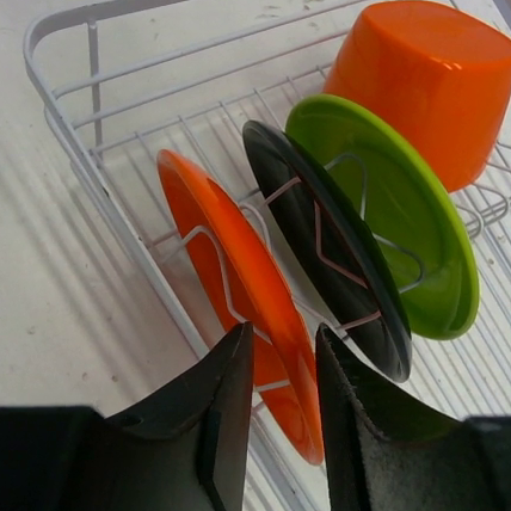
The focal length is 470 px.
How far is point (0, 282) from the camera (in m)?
0.245
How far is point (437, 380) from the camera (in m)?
0.340
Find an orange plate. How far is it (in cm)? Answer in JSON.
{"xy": [260, 295], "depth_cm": 14.5}
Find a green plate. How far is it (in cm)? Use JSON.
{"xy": [410, 208], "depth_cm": 21.6}
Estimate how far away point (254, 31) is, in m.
0.328
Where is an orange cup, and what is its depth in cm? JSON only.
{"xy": [420, 62], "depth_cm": 23.6}
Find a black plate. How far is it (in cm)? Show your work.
Location: (393, 353)
Edge pixels: (254, 121), (410, 364)
Size in pixels = √((410 - 254)² + (364 - 121)²) = 289 px
True size ≈ 12.6 cm
Depth = focal length · true size / size in pixels = 470 · 12.6 / 289 = 20.5 cm
